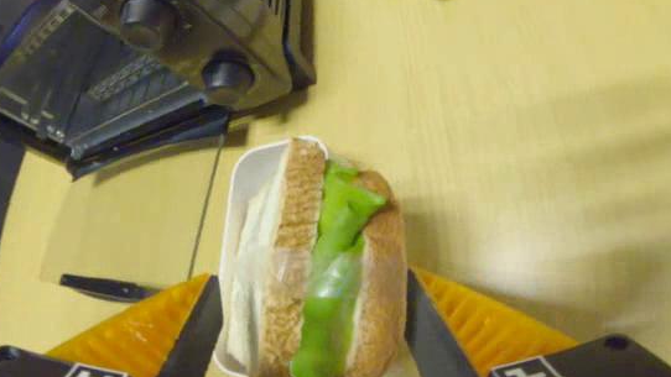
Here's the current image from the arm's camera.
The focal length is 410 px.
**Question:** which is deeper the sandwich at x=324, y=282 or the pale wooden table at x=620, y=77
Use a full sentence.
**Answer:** Of the sandwich at x=324, y=282 and the pale wooden table at x=620, y=77, the one sitting further away is the pale wooden table.

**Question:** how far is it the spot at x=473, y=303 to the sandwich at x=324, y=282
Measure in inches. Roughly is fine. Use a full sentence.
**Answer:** Going straight from the spot at x=473, y=303 to the sandwich at x=324, y=282 covers 2 inches.

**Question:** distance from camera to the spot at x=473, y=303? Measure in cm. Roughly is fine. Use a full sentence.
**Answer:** The range from the camera to the spot at x=473, y=303 is 12 centimeters.

